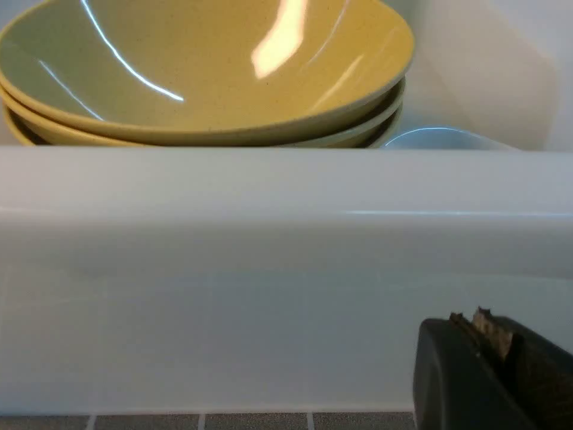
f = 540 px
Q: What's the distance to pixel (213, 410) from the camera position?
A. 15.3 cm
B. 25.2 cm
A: B
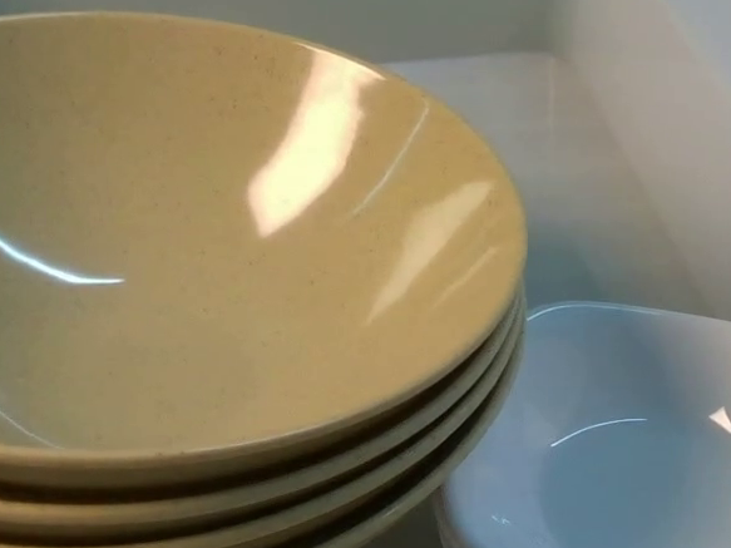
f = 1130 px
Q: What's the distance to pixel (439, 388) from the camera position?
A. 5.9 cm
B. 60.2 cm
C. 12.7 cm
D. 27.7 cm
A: D
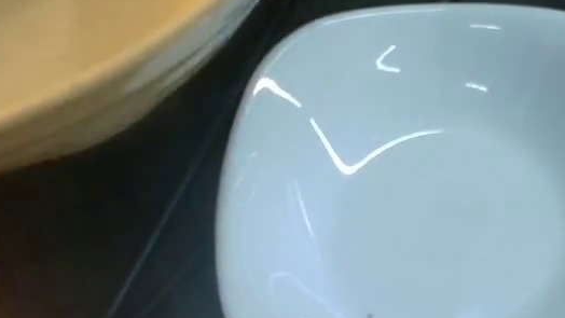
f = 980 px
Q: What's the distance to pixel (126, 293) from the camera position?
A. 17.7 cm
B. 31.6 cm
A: B
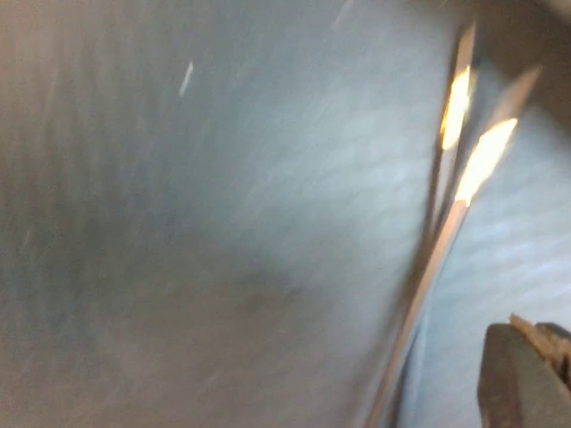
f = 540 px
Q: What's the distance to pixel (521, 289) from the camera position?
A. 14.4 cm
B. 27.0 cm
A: B
